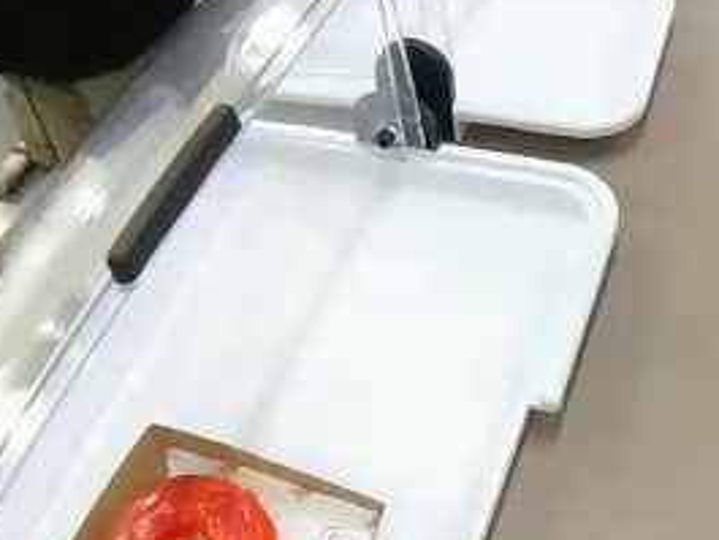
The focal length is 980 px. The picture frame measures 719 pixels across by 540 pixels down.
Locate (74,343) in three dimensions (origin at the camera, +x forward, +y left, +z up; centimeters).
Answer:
(36.4, 10.9, -2.7)

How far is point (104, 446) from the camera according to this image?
21.56 inches

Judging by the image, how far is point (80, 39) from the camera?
1010mm

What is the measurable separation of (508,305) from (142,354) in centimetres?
22.2

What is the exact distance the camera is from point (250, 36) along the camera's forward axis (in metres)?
0.486

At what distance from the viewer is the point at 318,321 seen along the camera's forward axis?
580 millimetres

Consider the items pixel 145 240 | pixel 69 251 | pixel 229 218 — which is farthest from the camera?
pixel 229 218

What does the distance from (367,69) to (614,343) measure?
30.0 cm

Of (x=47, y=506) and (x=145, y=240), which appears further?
(x=47, y=506)

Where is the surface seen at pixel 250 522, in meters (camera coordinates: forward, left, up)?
(0.465, 0.054, -0.121)

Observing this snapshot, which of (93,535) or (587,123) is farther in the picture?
(587,123)

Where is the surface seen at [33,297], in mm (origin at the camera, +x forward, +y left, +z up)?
(394, 135, -10)

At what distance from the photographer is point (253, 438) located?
20.93 inches

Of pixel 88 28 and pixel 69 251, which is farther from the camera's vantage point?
pixel 88 28

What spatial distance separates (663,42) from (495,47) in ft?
0.426

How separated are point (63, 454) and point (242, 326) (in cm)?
13.1

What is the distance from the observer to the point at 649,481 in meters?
0.483

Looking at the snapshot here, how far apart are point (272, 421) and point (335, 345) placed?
59mm

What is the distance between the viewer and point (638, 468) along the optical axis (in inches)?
19.30

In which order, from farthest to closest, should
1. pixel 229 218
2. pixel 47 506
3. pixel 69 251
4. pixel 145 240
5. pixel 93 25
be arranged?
pixel 93 25 > pixel 229 218 > pixel 47 506 > pixel 69 251 > pixel 145 240

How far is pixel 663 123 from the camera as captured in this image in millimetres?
664

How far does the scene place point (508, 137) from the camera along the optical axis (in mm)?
672

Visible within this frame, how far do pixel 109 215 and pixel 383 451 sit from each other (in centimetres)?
19.7
